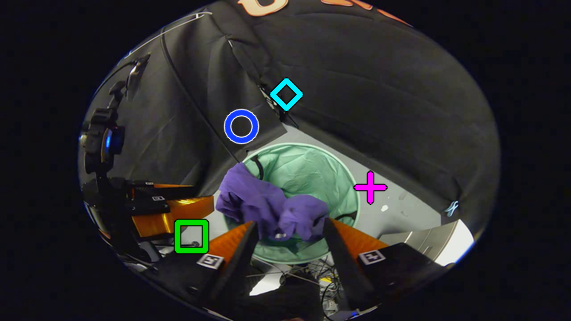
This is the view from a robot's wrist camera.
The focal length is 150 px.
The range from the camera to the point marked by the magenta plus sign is 804 mm.
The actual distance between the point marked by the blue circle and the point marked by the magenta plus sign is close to 1035 mm.
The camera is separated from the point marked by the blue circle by 1008 mm.
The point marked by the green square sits 812 mm from the camera.
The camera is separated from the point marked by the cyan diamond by 894 mm.
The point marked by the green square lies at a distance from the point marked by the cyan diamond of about 1433 mm.
